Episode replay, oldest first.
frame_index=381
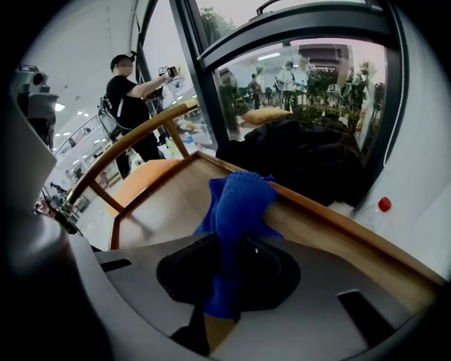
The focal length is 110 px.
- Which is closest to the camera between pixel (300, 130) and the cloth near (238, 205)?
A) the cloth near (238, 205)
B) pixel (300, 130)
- A
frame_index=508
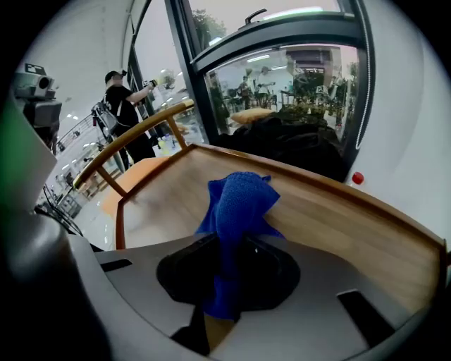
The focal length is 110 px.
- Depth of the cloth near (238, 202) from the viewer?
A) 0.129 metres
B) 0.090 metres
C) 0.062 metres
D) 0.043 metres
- B
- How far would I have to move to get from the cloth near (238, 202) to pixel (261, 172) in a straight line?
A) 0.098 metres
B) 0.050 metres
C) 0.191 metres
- A
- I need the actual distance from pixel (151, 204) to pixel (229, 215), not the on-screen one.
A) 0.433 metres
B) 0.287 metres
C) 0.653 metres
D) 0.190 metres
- D
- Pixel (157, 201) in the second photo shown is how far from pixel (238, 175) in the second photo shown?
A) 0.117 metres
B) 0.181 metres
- B
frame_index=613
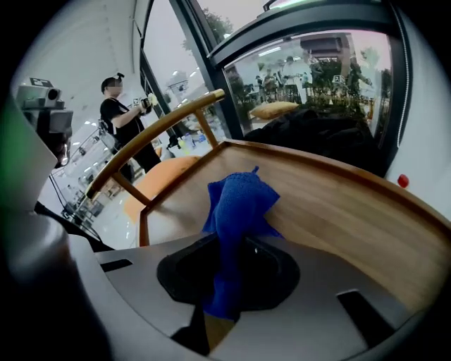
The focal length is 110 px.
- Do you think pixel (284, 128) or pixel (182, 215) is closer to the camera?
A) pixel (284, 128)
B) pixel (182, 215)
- B
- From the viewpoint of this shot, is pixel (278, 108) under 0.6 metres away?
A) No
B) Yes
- A
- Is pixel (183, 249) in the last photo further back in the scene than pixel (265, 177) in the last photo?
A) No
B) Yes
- A
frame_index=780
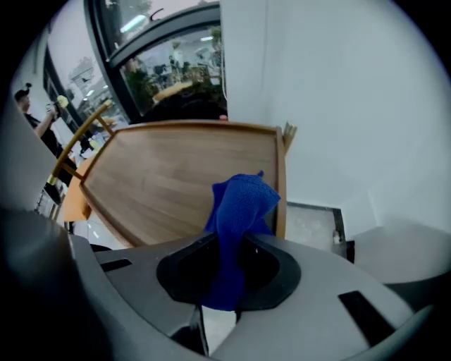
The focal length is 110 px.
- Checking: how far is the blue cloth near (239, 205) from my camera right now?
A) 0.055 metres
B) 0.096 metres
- B
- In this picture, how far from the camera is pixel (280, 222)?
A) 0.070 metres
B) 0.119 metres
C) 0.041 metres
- B
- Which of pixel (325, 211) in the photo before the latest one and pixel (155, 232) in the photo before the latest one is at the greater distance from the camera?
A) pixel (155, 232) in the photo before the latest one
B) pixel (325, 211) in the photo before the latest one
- A
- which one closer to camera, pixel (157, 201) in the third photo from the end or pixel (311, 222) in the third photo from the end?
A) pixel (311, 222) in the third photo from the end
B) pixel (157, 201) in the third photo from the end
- A
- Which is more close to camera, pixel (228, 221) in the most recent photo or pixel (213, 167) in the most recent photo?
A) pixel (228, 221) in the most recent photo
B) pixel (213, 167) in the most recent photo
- A
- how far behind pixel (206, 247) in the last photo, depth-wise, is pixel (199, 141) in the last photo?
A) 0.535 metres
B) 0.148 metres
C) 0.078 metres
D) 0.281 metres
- B
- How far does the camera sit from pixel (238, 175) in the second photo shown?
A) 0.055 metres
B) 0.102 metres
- B
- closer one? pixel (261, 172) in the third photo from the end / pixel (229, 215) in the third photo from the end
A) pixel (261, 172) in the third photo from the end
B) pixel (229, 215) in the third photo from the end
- B
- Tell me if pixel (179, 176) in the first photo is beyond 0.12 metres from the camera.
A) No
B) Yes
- B
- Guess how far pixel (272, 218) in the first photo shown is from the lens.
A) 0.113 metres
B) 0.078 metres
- A
